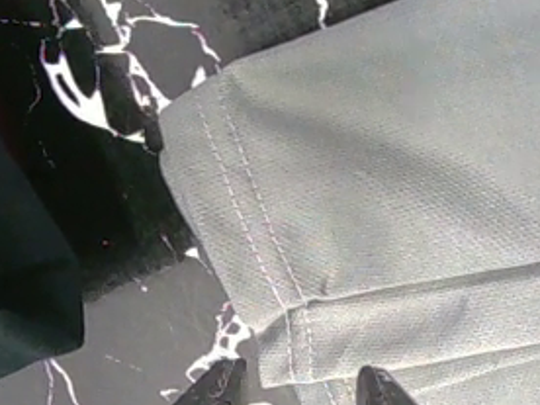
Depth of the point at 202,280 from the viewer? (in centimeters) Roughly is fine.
~24 cm.

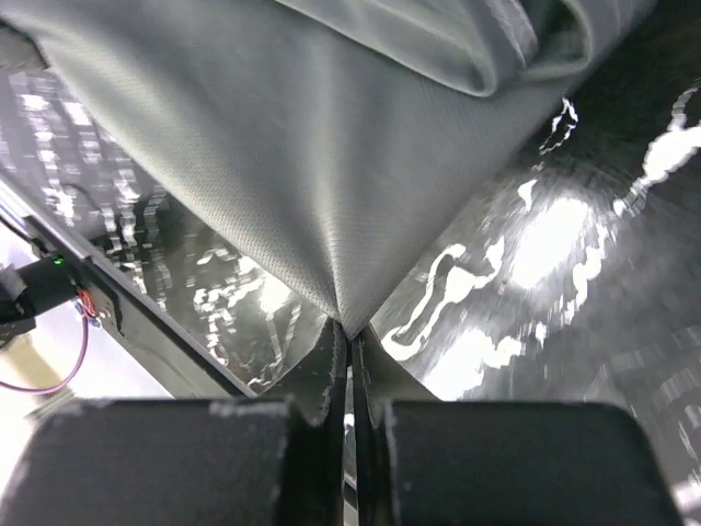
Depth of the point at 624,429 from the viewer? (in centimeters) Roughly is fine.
~3 cm.

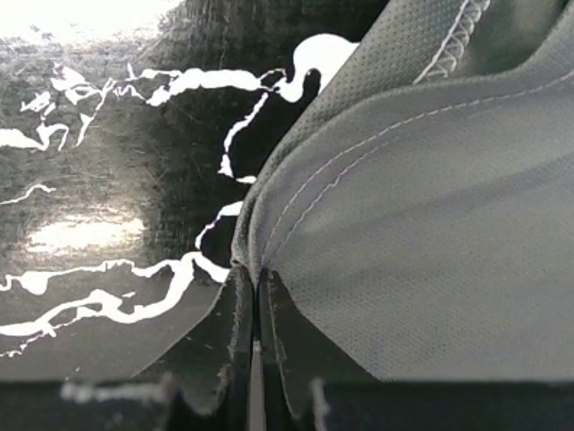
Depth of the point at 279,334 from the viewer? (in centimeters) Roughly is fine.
~10 cm.

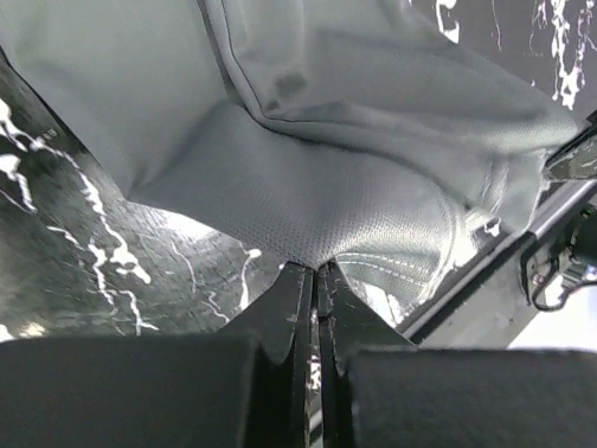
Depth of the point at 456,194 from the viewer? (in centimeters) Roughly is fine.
~22 cm.

